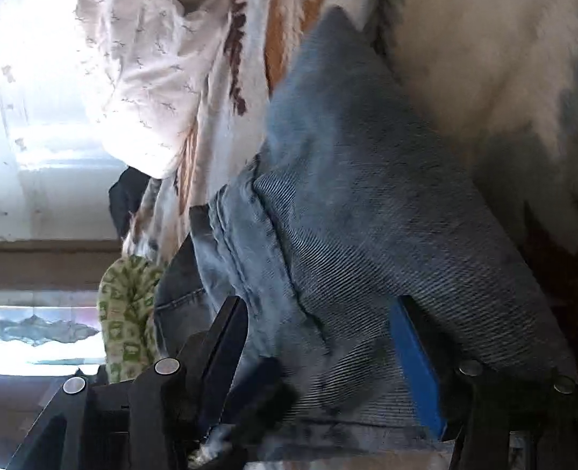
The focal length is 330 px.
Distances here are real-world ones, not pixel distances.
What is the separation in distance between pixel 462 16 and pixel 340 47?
0.180 ft

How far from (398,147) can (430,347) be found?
6.4cm

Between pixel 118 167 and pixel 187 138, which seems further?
pixel 118 167

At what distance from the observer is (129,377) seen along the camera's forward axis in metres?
0.52

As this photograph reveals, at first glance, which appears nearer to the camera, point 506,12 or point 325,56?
point 506,12

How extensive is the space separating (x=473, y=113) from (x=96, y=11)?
57.5cm

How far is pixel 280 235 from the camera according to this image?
164 mm

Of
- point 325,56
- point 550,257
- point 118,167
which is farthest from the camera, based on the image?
point 118,167

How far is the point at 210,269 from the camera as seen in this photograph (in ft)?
0.88

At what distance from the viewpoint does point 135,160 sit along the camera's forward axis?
1.866 feet

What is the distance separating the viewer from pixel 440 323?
88 mm

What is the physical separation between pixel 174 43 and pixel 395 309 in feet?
1.36

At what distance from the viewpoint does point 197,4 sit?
1.142 feet

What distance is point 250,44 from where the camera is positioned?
271 mm

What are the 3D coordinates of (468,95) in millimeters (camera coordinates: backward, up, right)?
(-94, 48, 61)

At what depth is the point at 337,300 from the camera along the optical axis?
131mm

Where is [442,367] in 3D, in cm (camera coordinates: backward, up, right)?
(-7.1, -3.3, 3.7)

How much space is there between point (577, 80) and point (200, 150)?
0.41 metres

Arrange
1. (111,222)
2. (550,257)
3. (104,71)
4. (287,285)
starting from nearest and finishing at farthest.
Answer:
1. (550,257)
2. (287,285)
3. (104,71)
4. (111,222)

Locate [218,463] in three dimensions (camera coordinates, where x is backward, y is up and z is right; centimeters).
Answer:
(-13.2, -11.2, -3.7)

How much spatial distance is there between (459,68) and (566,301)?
0.09m

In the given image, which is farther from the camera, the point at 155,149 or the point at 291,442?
the point at 155,149

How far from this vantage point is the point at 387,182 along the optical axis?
0.344ft
